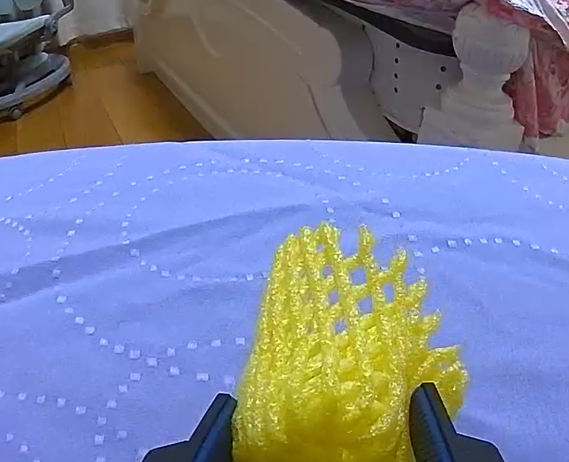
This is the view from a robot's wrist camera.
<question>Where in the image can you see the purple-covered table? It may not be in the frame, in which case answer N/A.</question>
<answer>(1, 322)</answer>
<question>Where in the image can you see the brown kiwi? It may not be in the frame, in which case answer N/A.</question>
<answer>N/A</answer>
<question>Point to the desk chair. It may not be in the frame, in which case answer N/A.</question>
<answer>(17, 14)</answer>
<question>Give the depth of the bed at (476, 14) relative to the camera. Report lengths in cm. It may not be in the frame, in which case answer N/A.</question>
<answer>Depth: 47.2 cm.</answer>
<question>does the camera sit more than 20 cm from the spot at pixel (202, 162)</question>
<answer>yes</answer>
